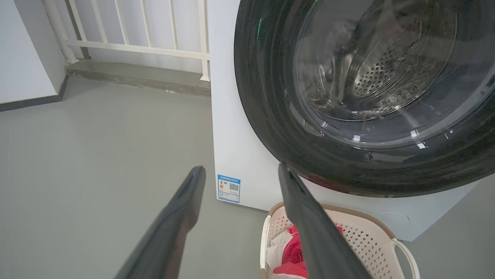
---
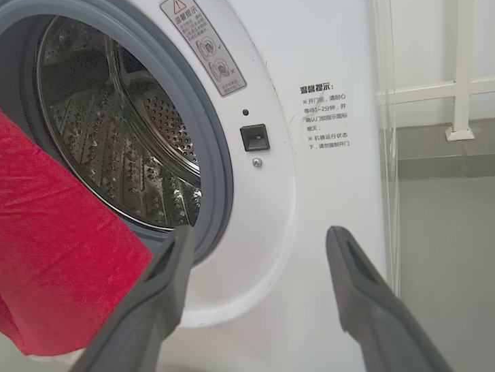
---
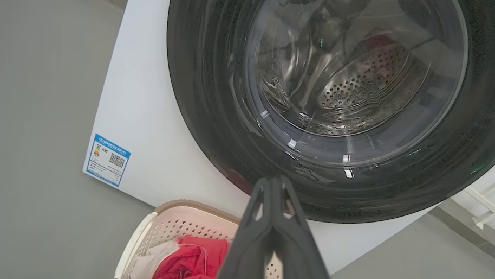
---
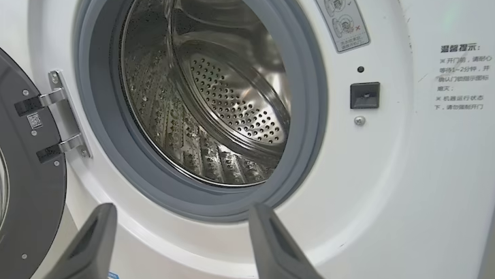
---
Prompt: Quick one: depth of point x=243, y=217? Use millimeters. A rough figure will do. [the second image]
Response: About 312 mm

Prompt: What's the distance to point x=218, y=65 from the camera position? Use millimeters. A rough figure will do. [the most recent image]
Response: About 675 mm

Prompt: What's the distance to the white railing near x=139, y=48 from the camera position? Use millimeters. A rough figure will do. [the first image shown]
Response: About 1063 mm

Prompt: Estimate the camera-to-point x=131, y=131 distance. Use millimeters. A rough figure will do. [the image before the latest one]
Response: About 459 mm

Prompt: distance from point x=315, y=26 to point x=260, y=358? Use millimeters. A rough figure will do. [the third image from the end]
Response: About 355 mm

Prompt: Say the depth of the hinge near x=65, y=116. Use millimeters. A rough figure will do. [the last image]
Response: About 432 mm

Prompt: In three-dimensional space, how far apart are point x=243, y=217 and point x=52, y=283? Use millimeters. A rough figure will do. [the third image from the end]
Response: About 160 mm

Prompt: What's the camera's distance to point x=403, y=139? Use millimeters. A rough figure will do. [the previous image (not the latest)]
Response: About 377 mm

